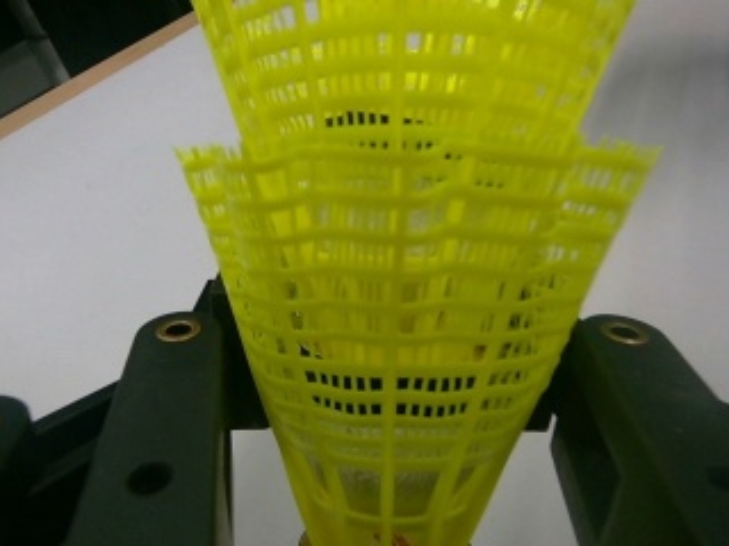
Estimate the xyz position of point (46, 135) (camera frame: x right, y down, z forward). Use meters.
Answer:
(-0.236, -0.102, 0.352)

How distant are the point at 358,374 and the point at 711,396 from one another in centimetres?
4.7

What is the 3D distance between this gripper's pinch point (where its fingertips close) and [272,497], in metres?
0.08

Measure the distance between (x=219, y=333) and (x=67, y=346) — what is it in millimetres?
160

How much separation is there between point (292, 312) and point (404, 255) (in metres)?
0.02

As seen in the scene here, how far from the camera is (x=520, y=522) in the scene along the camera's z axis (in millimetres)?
136

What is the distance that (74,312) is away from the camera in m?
0.21

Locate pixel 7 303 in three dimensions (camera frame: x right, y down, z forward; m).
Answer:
(-0.169, 0.015, 0.223)

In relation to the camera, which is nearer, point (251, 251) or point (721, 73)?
point (251, 251)

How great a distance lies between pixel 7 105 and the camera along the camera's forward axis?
5.001 feet

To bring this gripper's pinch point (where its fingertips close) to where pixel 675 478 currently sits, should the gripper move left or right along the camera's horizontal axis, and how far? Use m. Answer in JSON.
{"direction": "right", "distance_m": 0.029}

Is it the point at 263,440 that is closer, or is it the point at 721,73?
the point at 263,440

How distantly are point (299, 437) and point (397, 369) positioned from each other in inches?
0.85

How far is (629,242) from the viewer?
0.21 meters

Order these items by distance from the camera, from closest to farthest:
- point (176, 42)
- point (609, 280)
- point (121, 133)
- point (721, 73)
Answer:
point (609, 280), point (721, 73), point (121, 133), point (176, 42)

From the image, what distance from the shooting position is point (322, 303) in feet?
0.21

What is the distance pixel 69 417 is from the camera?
0.224 feet

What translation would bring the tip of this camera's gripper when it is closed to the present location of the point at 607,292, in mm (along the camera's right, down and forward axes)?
(87, 5, 78)

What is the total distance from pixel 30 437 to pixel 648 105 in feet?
1.04

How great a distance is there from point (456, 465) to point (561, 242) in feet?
0.12

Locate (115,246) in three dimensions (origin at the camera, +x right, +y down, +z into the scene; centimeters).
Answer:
(-12.7, -1.3, 24.5)

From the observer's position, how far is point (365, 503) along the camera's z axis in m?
0.08

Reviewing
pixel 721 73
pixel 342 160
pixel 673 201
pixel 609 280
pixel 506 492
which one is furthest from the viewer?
pixel 721 73

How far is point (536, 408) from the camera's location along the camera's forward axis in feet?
0.29

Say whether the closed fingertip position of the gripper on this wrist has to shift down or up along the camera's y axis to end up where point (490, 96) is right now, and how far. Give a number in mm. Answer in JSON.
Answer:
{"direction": "up", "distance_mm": 24}

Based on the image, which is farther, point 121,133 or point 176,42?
point 176,42

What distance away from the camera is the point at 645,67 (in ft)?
1.03
